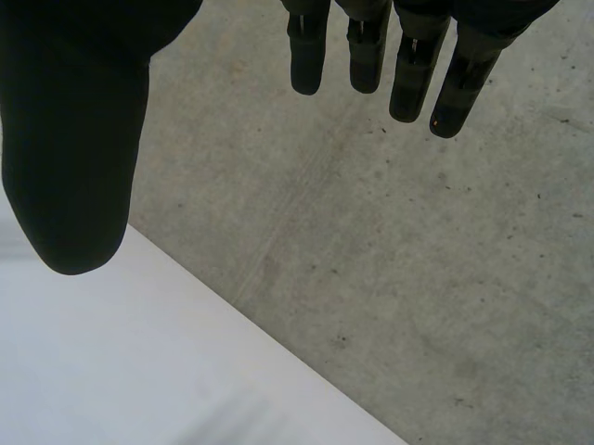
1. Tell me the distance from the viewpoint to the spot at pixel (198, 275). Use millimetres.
Roughly 739 mm from the viewpoint.
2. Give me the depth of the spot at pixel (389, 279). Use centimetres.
Maybe 62.5 cm.
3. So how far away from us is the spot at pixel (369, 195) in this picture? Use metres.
Depth: 0.645 m.
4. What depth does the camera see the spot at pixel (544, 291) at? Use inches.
21.7 in from the camera.
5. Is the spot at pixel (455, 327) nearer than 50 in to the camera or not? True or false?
true
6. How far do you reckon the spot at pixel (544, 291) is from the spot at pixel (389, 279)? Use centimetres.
Straight line: 23.1 cm.
